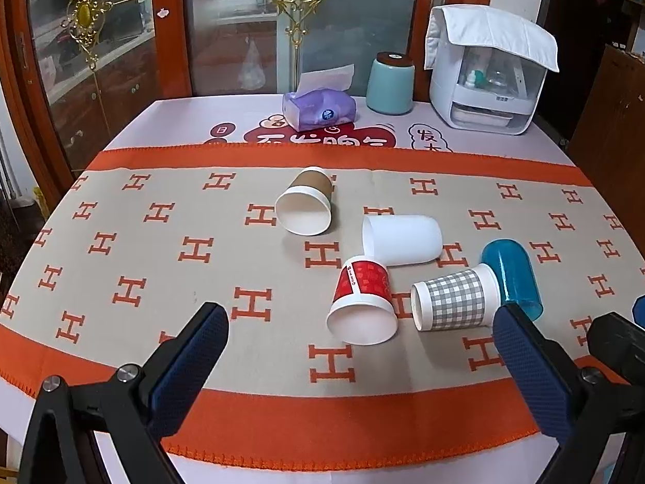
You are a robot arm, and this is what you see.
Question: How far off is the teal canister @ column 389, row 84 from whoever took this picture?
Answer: 26.9 inches

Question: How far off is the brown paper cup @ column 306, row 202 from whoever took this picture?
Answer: 16.1 inches

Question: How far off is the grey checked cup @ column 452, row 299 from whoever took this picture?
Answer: 12.2 inches

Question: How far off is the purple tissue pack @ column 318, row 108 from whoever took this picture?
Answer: 24.8 inches

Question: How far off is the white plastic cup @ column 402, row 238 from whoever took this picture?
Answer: 14.8 inches

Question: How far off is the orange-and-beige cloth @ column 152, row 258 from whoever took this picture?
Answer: 14.6 inches

